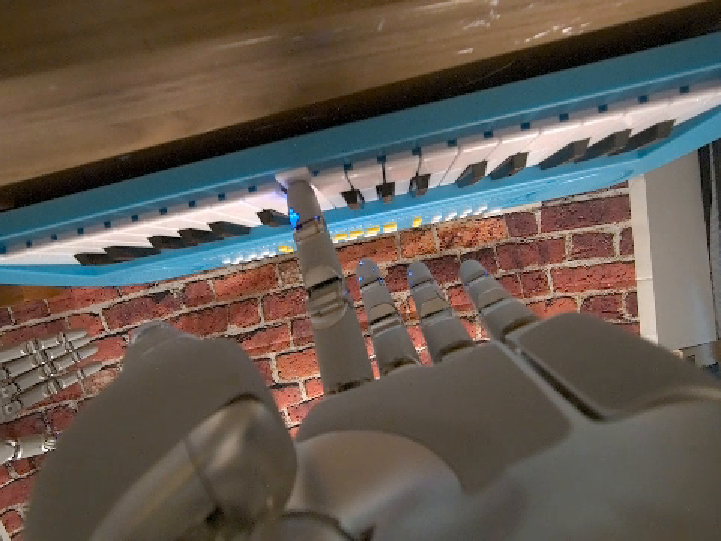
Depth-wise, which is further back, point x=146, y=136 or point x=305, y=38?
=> point x=146, y=136
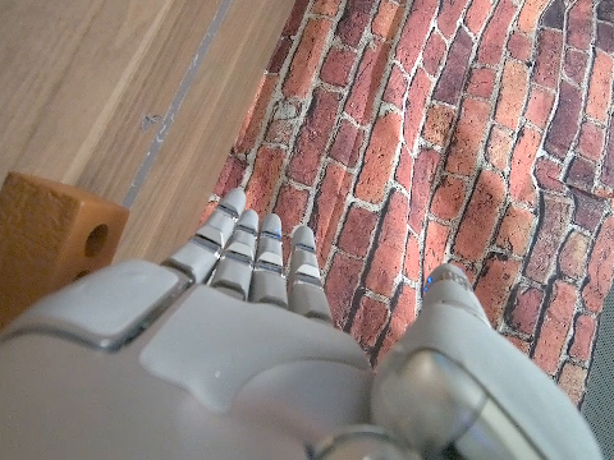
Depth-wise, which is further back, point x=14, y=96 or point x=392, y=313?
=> point x=392, y=313
